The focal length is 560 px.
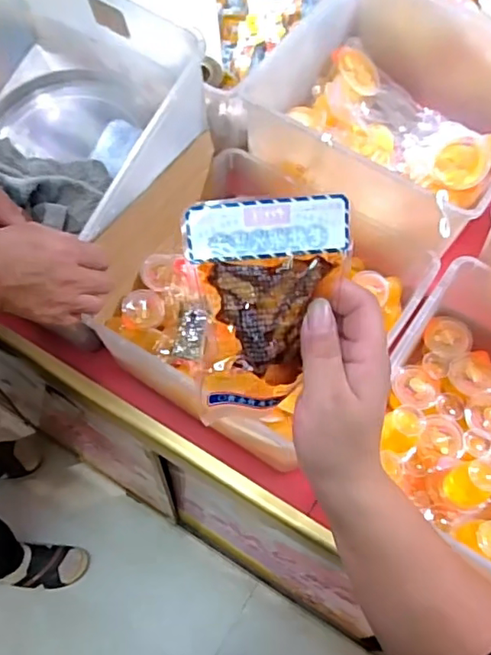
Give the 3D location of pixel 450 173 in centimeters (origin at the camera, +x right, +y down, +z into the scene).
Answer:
(24.9, -17.8, 70.9)

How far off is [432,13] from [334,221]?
2.098ft

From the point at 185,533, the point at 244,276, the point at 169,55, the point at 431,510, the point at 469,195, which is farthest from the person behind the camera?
the point at 185,533

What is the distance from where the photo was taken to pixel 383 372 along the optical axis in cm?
28.5

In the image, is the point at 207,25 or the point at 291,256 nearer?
the point at 291,256

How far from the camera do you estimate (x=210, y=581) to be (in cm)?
121.9

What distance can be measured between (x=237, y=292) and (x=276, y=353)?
40 mm

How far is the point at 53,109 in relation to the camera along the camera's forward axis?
2.530 ft

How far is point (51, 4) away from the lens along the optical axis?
2.274 feet

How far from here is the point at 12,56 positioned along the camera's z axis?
764 millimetres

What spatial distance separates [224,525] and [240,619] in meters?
0.300

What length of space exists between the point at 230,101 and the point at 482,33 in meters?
0.343

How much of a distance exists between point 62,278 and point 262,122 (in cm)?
29.8

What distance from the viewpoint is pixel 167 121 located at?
59.1 centimetres

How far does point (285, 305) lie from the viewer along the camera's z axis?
0.938 ft

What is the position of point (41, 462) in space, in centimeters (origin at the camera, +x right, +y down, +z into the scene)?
(-49.1, 33.3, 130.9)

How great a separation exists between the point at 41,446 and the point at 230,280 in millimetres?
1191

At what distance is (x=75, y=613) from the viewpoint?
1191mm

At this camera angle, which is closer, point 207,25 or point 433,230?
point 433,230

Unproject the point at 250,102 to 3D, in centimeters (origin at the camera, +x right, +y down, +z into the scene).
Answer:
(0.7, -23.8, 65.4)

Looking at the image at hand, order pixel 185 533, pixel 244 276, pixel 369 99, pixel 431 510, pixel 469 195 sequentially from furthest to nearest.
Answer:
pixel 185 533, pixel 369 99, pixel 469 195, pixel 431 510, pixel 244 276

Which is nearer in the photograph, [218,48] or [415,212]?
[415,212]

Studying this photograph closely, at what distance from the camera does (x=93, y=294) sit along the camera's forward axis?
1.796ft
